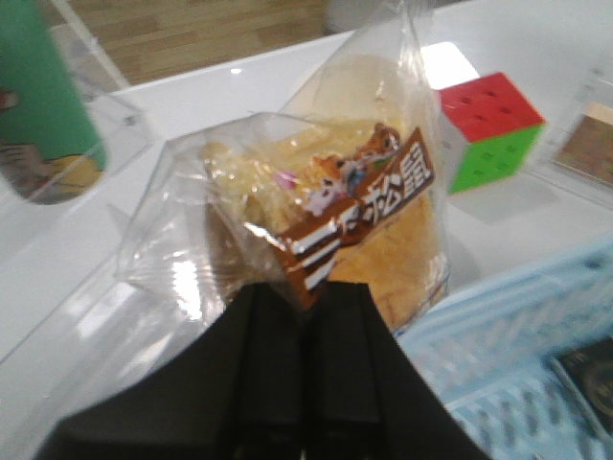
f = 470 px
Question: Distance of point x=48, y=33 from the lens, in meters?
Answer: 0.254

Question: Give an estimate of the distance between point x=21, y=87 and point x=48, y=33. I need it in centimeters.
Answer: 3.5

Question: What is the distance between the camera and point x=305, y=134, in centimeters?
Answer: 14.0

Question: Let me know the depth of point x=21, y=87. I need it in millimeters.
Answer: 243

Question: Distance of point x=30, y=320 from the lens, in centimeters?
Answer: 47.2

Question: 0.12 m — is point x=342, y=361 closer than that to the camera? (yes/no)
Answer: yes

